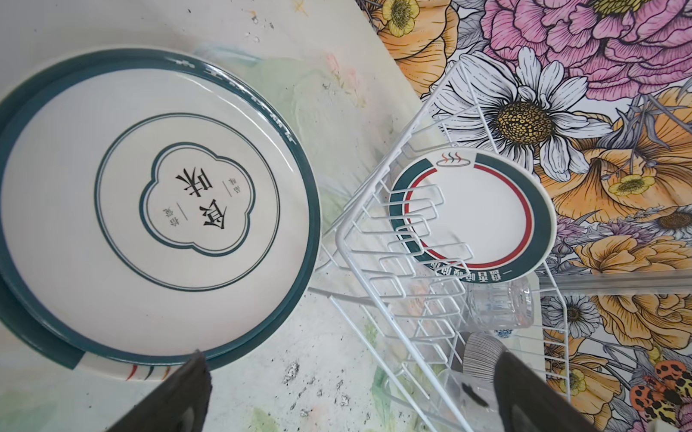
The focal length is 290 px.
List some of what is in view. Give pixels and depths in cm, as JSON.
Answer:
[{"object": "dark-rimmed plate", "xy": [472, 215], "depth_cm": 33.2}]

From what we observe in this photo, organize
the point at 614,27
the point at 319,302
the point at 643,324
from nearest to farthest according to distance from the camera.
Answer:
the point at 319,302 → the point at 614,27 → the point at 643,324

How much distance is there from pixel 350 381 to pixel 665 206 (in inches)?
28.09

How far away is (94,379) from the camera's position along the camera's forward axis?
0.559 feet

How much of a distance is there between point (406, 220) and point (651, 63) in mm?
418

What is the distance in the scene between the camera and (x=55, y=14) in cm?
18.4

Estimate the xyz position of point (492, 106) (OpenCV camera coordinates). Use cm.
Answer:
(26.7, -18.8, 51.4)

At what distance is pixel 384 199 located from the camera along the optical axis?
0.39 m

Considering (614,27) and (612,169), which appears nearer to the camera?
(614,27)

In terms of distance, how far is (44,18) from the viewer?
0.18m

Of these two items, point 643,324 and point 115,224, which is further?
point 643,324

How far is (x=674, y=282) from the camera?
2.253 ft

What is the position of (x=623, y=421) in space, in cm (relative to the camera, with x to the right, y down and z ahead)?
(62.5, 43.1, 64.7)

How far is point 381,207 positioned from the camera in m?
0.38

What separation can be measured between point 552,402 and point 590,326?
0.96m

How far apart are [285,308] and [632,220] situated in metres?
0.78

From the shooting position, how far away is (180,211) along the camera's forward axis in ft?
0.64

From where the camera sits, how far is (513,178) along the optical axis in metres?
0.28
